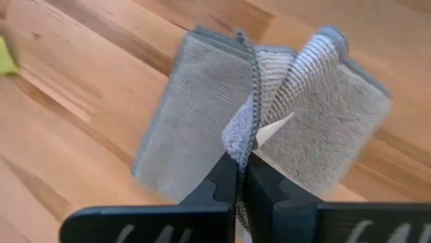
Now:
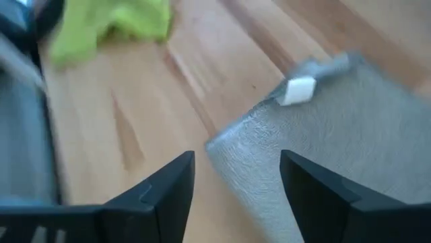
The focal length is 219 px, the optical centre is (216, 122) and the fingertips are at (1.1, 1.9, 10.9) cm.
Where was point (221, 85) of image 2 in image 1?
[100, 100]
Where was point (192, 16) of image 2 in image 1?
[30, 32]
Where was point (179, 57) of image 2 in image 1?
[43, 85]
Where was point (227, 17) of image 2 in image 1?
[68, 21]
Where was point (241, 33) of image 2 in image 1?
[96, 37]
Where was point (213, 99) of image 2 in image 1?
[101, 119]
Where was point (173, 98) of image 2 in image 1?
[63, 132]
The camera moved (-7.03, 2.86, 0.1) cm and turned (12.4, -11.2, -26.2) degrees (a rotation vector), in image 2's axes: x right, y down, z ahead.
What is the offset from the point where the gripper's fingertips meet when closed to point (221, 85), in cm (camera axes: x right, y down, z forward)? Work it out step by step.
Same point in image 1: (100, 100)
Lens distortion: small
Without the rotation = (100, 100) rotated by (-12.4, 11.2, 26.2) degrees = (160, 110)
Shift in x = 160 - 221 = -61 px
Pixels from centre = 160 - 216 = -56 px
Depth = (focal length * move right - pixels from centre * move ahead) / shift = (219 * (-7.03) - (-56) * 0.1) / (-61) = (-1539.57 - (-5.6)) / (-61) = -1533.97 / (-61) = 25.1 cm
Right of the camera = (x - centre x) * depth / focal length = (221 - 216) * 25.1 / 219 = 0.6 cm
Down from the camera = (y - centre y) * depth / focal length = (85 - 122) * 25.1 / 219 = -4.2 cm
Offset = (right, down, depth) - fingertips = (0.6, -4.2, 25.1) - (1.1, 1.9, 10.9) = (-0.5, -6.1, 14.2) cm
Would closing now pinch that exact spot? no
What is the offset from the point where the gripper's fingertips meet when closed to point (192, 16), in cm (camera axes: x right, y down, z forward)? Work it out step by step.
Same point in image 1: (30, 32)
Lens distortion: small
Without the rotation = (30, 32) rotated by (-12.4, 11.2, 26.2) degrees = (141, 39)
Shift in x = 141 - 192 = -51 px
Pixels from centre = 141 - 216 = -75 px
Depth = (focal length * move right - pixels from centre * move ahead) / shift = (219 * (-7.03) - (-75) * 0.1) / (-51) = (-1539.57 - (-7.5)) / (-51) = -1532.07 / (-51) = 30.0 cm
Right of the camera = (x - centre x) * depth / focal length = (192 - 216) * 30.0 / 219 = -3.3 cm
Down from the camera = (y - centre y) * depth / focal length = (16 - 122) * 30.0 / 219 = -14.5 cm
Offset = (right, down, depth) - fingertips = (-3.3, -14.5, 30.0) - (1.1, 1.9, 10.9) = (-4.4, -16.4, 19.1) cm
Would closing now pinch that exact spot? no
